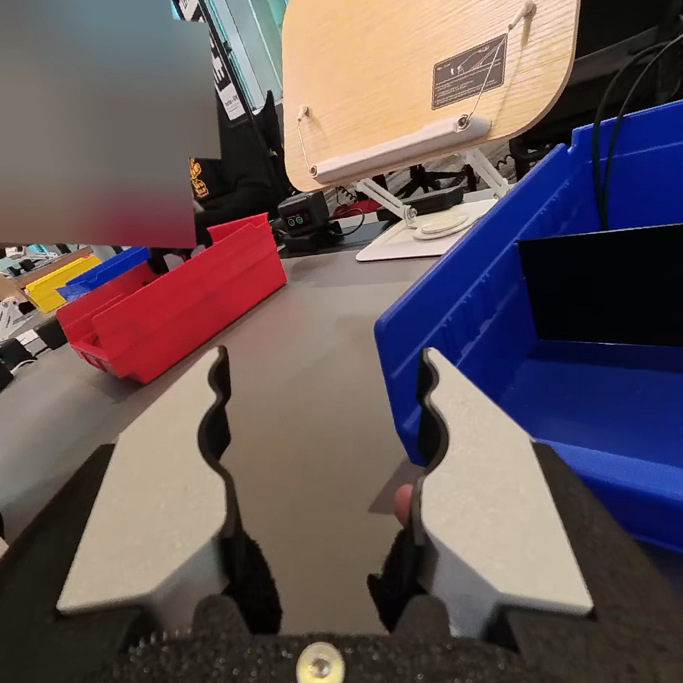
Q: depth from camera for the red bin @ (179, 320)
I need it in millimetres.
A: 522 mm
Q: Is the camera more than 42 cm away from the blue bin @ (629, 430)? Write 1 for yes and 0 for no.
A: 0
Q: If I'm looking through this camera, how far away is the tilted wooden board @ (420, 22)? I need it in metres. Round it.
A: 0.44 m
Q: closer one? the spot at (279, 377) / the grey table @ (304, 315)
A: the spot at (279, 377)
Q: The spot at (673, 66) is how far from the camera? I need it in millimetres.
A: 1435 mm
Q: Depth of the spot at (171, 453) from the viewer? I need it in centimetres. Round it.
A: 8 cm
